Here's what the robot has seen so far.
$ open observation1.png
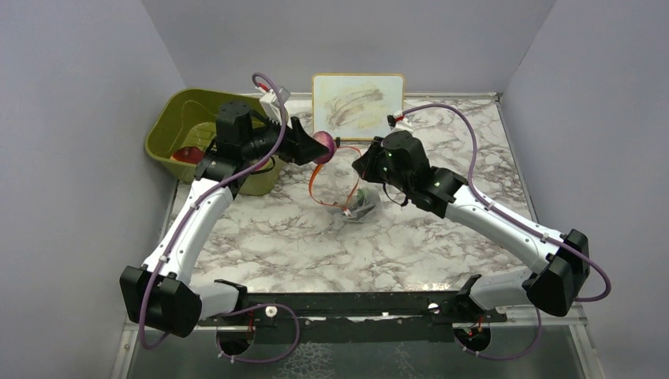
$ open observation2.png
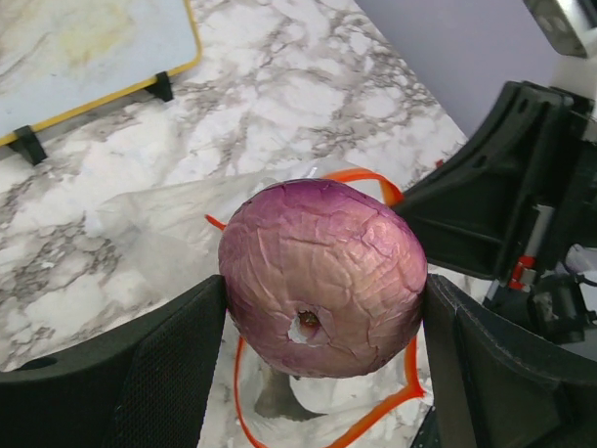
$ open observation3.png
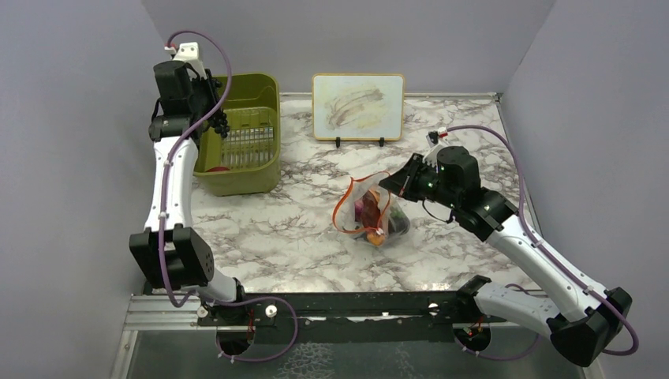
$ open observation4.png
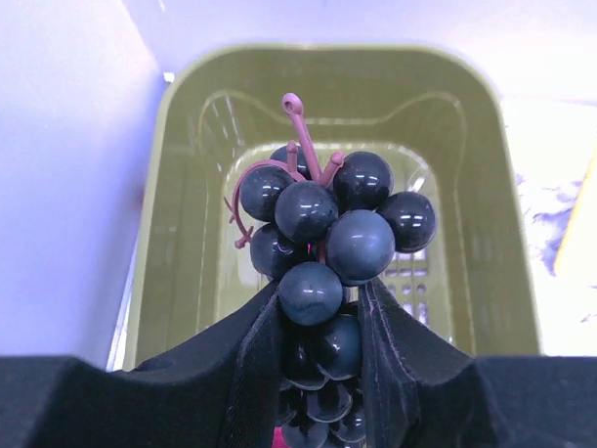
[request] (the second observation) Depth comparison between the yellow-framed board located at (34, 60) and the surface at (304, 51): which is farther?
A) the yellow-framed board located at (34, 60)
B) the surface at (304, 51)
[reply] B) the surface at (304, 51)
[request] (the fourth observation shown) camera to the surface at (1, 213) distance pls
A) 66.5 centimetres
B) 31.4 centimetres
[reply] B) 31.4 centimetres
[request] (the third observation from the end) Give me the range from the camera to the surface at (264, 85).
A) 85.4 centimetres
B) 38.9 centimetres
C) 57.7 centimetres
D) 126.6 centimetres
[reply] C) 57.7 centimetres
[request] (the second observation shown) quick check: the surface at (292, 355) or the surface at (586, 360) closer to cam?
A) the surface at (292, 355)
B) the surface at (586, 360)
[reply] B) the surface at (586, 360)
